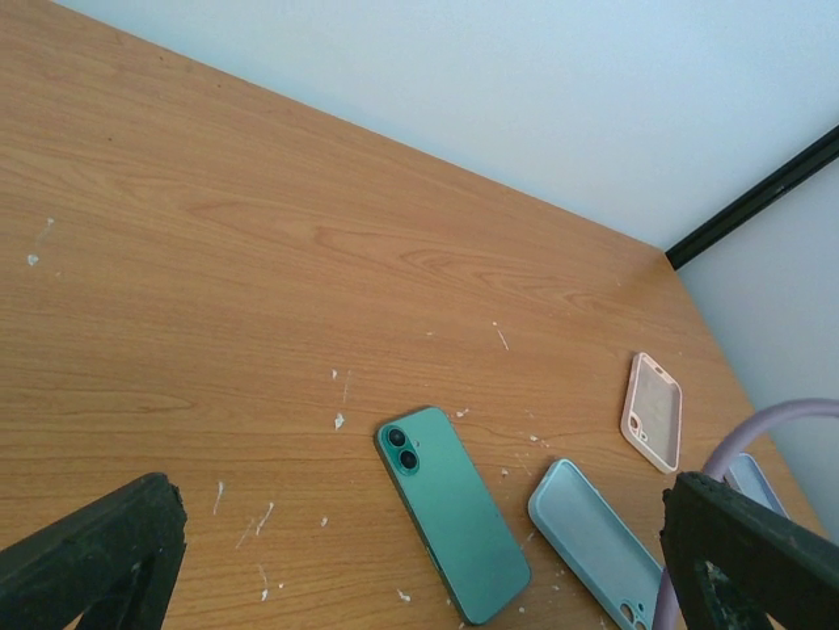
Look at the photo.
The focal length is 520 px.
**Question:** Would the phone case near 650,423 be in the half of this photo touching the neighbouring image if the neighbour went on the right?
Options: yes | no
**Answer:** yes

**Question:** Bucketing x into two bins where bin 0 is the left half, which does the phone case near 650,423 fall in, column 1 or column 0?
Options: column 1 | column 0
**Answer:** column 1

